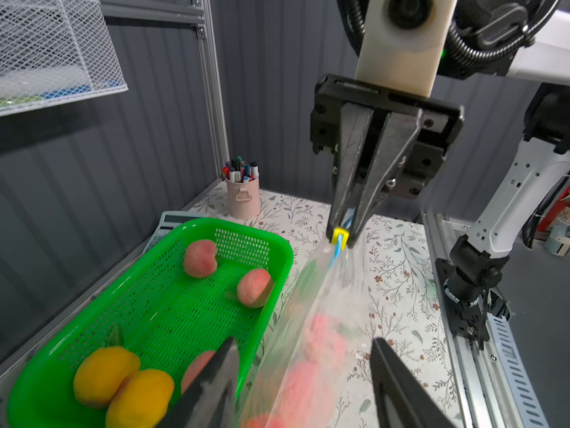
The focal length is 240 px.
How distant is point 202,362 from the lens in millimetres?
352

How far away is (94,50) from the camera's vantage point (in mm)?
366

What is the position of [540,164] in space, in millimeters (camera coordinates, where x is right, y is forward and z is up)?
(375, 317, 67)

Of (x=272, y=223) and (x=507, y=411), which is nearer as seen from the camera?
(x=507, y=411)

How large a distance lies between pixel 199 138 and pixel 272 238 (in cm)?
46.0

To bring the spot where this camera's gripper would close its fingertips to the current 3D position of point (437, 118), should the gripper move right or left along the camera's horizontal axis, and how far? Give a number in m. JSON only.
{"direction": "right", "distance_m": 0.087}

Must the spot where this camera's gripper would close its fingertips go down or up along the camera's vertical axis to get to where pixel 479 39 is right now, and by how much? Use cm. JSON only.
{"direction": "up", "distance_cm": 17.2}

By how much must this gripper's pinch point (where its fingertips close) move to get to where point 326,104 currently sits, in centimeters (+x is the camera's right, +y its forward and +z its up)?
(1.9, 6.3, 11.8)

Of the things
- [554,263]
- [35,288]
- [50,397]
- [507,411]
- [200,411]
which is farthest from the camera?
[554,263]

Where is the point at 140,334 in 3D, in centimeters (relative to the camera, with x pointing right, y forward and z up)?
(-25.4, 45.2, -20.0)

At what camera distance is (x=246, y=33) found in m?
0.677

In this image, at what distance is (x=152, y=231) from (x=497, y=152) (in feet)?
3.175

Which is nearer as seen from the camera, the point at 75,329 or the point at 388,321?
the point at 75,329

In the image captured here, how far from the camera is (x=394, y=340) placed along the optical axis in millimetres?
445

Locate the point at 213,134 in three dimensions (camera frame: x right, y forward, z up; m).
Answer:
(-0.243, 0.854, 0.255)

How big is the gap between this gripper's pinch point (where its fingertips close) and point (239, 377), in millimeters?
277

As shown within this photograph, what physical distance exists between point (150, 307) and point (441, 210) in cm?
83.1

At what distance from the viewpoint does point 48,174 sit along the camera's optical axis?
44.7 cm

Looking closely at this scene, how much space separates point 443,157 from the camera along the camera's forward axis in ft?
0.493

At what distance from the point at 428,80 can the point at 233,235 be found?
1.539 feet

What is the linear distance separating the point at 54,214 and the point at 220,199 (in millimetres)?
394

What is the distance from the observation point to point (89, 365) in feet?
1.126

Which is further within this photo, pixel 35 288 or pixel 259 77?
pixel 259 77

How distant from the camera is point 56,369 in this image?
341 millimetres

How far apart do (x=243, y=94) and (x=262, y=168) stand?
231 mm

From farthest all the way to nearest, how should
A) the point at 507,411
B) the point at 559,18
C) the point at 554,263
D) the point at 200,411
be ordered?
1. the point at 554,263
2. the point at 507,411
3. the point at 559,18
4. the point at 200,411

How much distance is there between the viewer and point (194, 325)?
467 millimetres
